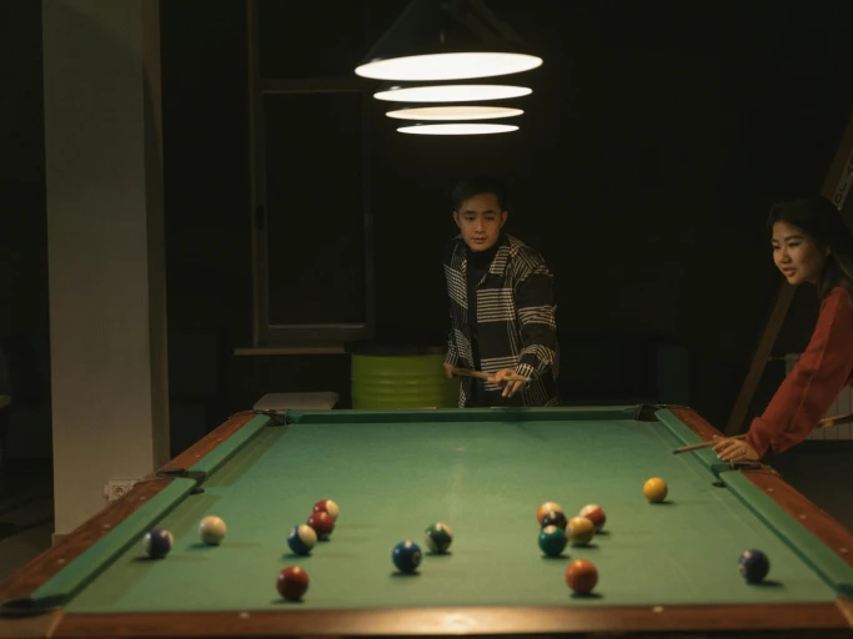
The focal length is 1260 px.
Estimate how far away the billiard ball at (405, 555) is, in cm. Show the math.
Edge pixels: (406, 540), (406, 574)
True span: about 5.9 cm
Span in the image = 574 - 540 = 34 px
Distance from the camera = focal length * true span / span in the image = 1260 * 5.9 / 34 = 218.6 cm
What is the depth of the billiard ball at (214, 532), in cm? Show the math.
Edge pixels: (212, 515), (212, 546)
True span: about 5.9 cm
Span in the image = 546 - 515 = 31 px
Distance from the camera = focal length * true span / span in the image = 1260 * 5.9 / 31 = 239.8 cm
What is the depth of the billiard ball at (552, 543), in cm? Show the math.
Edge pixels: (552, 525), (552, 558)
True span: about 6.0 cm
Span in the image = 558 - 525 = 33 px
Distance from the camera = focal length * true span / span in the image = 1260 * 6.0 / 33 = 229.1 cm
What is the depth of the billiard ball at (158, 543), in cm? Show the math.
Edge pixels: (158, 527), (158, 559)
True span: about 5.8 cm
Span in the image = 559 - 527 = 32 px
Distance from the camera = focal length * true span / span in the image = 1260 * 5.8 / 32 = 228.4 cm
